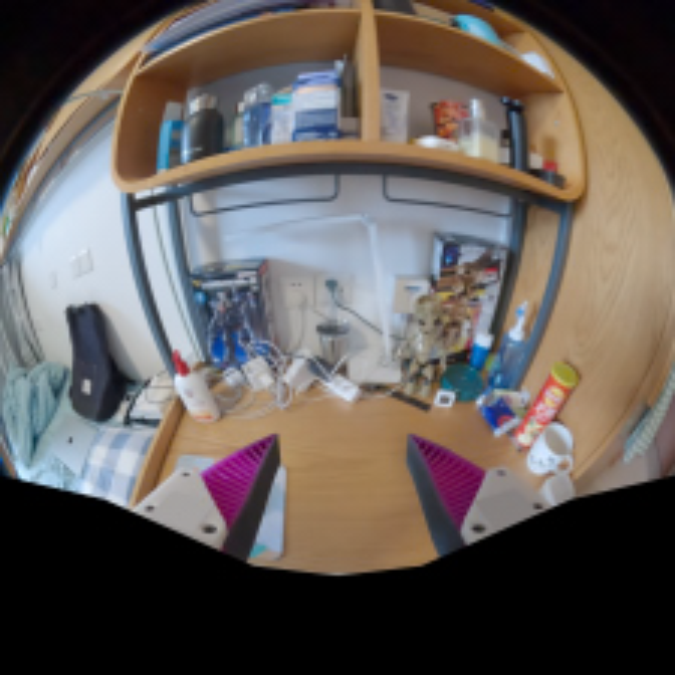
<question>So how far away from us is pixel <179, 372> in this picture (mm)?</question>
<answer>481 millimeters</answer>
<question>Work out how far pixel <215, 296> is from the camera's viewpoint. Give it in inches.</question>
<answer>23.1 inches</answer>
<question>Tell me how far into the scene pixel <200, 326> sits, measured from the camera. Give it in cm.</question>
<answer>66.4 centimeters</answer>
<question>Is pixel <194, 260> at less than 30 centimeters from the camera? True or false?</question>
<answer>false</answer>
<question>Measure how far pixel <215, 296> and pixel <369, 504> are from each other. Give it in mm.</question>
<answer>566 millimeters</answer>
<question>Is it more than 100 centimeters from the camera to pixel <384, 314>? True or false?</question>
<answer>false</answer>
